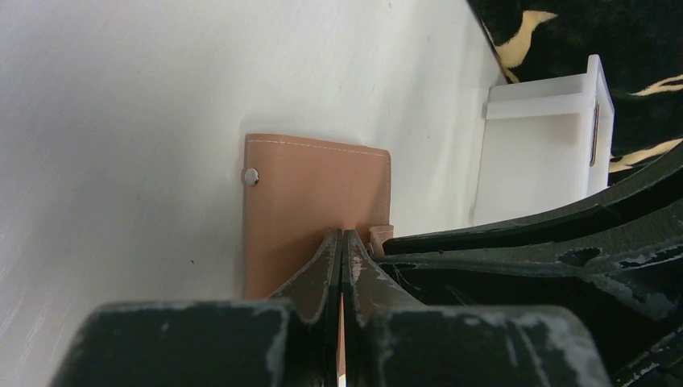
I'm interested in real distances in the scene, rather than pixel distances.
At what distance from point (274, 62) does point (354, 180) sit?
2.34 inches

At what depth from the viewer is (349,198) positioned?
0.512 feet

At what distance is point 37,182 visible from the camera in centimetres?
8.9

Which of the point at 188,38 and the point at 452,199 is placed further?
the point at 452,199

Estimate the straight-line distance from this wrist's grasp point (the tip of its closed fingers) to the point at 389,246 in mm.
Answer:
21

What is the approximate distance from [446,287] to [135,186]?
107 millimetres

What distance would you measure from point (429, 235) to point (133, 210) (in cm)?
10.9

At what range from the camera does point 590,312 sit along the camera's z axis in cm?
9.6

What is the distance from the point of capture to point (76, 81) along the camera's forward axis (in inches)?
3.67

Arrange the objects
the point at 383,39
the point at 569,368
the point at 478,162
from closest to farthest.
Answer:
the point at 569,368, the point at 383,39, the point at 478,162

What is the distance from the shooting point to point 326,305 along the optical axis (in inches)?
2.92

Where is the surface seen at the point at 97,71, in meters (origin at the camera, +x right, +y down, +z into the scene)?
(-0.070, -0.035, 0.097)

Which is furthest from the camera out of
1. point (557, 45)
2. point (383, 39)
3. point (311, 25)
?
point (557, 45)

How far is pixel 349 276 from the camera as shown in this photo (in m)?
0.093

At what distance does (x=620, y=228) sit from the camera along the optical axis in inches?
3.70

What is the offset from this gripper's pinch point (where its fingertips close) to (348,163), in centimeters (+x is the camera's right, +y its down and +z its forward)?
(0.3, -3.2, 0.4)

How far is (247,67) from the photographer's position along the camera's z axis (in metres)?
0.131

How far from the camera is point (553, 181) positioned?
25.4cm

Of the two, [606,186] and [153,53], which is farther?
[606,186]

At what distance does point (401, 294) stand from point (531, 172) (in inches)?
9.01

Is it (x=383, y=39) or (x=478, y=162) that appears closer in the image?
(x=383, y=39)

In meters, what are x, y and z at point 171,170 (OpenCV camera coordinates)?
(-0.057, -0.008, 0.113)

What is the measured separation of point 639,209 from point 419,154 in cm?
13.0

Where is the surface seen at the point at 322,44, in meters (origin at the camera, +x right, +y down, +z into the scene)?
(-0.011, -0.068, 0.157)

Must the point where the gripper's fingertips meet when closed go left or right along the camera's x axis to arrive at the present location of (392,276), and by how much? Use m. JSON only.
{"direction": "right", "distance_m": 0.019}

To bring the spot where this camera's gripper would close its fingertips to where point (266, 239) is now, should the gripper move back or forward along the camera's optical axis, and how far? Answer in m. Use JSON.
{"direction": "back", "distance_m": 0.020}

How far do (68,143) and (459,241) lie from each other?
13.0 cm
